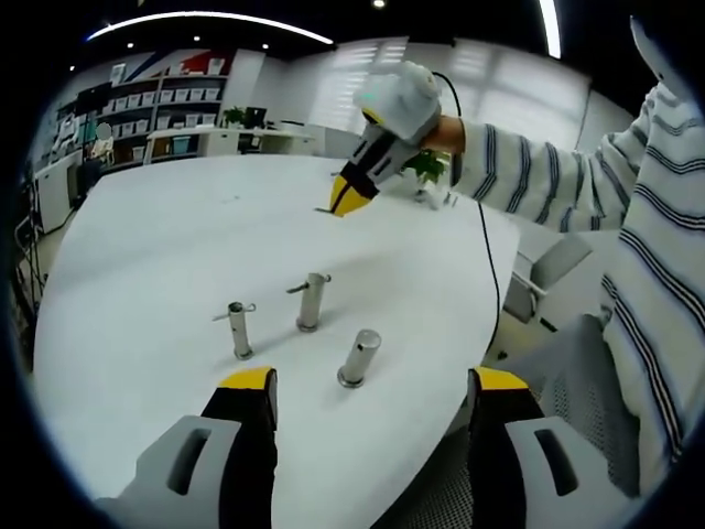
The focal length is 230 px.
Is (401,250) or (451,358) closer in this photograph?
(451,358)

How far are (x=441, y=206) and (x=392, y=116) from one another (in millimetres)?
912

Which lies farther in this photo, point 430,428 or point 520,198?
point 520,198

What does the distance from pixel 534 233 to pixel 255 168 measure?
7.959 feet

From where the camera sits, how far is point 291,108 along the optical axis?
3618 mm

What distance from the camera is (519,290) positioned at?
118.2 centimetres

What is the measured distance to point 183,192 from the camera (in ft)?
1.410

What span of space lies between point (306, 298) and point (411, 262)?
10.82 inches

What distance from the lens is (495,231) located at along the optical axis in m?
0.995

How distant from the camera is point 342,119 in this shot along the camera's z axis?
3030 millimetres

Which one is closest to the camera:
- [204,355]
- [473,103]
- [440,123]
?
[204,355]

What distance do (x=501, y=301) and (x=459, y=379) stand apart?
264 millimetres

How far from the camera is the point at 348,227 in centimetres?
50.3

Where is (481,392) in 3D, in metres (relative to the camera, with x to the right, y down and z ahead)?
(0.050, 0.054, 0.083)

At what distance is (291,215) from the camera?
471mm

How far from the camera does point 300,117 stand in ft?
11.577

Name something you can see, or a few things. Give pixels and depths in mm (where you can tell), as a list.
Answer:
- white table [142, 243]
- striped sleeve [529, 171]: 212 mm
- bare pin [359, 357]: 177 mm

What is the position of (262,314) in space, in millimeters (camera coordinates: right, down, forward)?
(-118, 50, 240)
